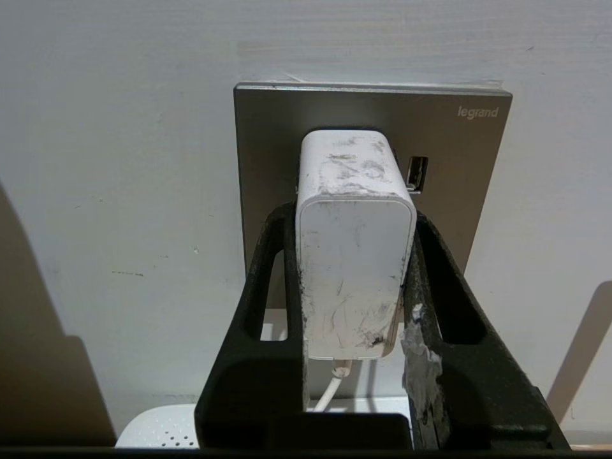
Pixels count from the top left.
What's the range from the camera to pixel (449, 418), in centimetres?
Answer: 6.8 cm or so.
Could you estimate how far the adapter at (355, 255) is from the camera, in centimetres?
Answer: The depth is 10.7 cm.
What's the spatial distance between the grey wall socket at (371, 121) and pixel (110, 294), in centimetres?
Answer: Roughly 12.7 cm in a straight line.
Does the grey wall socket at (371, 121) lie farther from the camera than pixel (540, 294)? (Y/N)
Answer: N
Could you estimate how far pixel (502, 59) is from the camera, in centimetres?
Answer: About 13.2 cm.
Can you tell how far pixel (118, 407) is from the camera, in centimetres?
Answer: About 20.9 cm.
